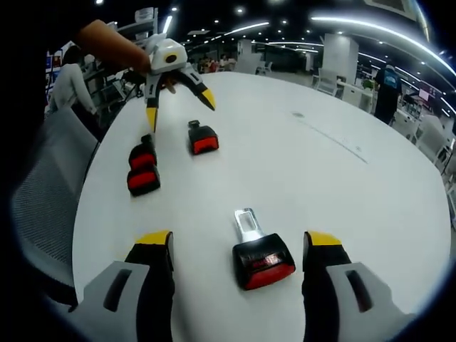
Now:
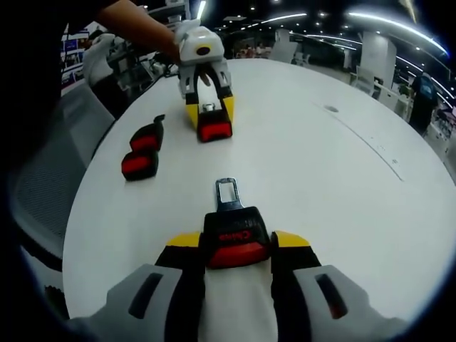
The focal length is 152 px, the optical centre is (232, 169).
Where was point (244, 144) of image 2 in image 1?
[230, 153]
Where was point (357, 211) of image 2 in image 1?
[331, 191]
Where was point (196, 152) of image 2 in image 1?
[190, 165]
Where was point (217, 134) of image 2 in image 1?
[205, 147]
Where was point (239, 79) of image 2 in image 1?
hidden
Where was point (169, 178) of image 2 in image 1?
[173, 188]
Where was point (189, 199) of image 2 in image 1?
[198, 202]
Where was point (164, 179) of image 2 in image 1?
[169, 190]
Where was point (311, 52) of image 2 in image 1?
[273, 59]
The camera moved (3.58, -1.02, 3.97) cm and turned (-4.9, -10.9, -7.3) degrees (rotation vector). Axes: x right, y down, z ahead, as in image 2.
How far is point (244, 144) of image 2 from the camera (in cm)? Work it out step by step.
Same point in image 1: (230, 153)
Lens distortion: small
Without the rotation = (230, 153) rotated by (4.9, 10.9, 7.3) degrees = (262, 141)
Disparity in x = 262 - 244 = 18 px
Pixels from centre = 262 - 232 = 30 px
Depth = (focal length × move right - pixels from centre × move ahead) / disparity = (152 × 3.58 - 30 × 3.97) / 18 = (544.16 - 119.1) / 18 = 425.06 / 18 = 23.6 cm
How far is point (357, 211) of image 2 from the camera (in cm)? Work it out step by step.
Same point in image 1: (331, 191)
Lens distortion: too large to triangulate
Depth by eye ≈ 12.8 cm
